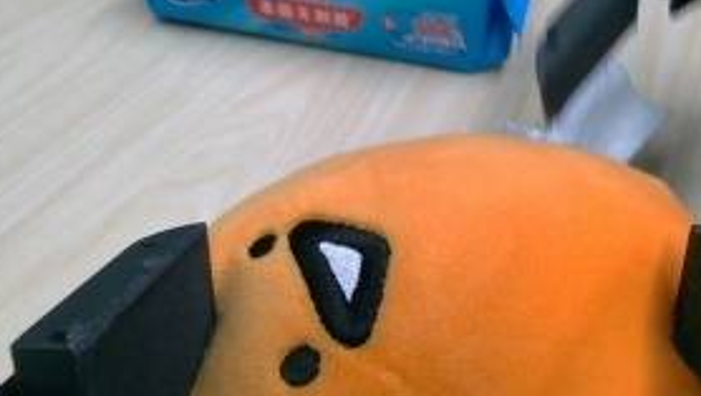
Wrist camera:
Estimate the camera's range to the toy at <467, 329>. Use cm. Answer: About 8.2 centimeters
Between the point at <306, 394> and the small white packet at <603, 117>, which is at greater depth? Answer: The small white packet at <603, 117>
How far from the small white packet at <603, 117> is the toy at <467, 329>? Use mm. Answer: About 181 millimeters
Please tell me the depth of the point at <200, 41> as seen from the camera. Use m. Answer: About 0.310 meters
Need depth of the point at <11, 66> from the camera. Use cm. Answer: About 29.3 centimeters
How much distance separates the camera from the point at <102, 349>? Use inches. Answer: About 2.5 inches
